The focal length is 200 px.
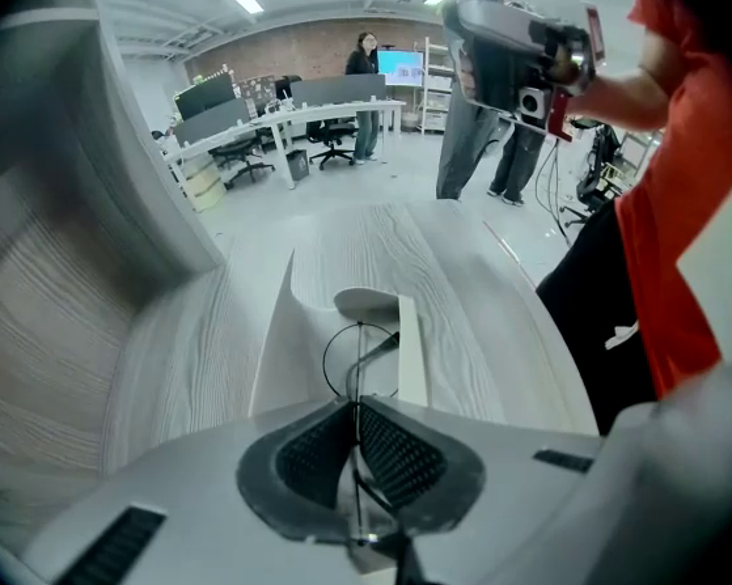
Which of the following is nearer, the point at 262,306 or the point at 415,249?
the point at 262,306

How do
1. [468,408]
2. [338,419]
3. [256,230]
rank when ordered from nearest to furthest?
1. [338,419]
2. [468,408]
3. [256,230]

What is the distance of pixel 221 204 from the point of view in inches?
79.40

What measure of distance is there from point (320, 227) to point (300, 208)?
70.93 inches

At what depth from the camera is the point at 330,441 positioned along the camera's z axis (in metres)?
0.078

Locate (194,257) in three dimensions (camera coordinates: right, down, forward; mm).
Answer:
(-203, -44, 185)

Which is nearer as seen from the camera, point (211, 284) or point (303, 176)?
point (211, 284)

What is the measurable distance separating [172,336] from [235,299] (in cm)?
8.0

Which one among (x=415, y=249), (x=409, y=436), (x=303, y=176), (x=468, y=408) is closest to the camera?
(x=409, y=436)

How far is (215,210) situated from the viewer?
6.438 feet

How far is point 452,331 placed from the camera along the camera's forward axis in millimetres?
147

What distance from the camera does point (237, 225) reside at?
1.684 m

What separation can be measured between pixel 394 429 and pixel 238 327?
152 mm

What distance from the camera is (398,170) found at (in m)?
2.234

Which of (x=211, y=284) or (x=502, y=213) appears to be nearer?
(x=211, y=284)

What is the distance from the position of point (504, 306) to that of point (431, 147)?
12.582 feet

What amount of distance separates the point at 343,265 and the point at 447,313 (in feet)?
0.348

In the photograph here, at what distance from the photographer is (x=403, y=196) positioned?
6.059 ft

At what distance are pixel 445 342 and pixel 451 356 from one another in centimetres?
1.2

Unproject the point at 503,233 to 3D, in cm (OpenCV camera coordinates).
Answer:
(116.3, -50.0, 147.1)

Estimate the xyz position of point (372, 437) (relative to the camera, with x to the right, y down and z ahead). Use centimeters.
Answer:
(0.4, 7.3, 8.5)

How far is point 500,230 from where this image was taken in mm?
1488

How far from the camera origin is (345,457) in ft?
0.294
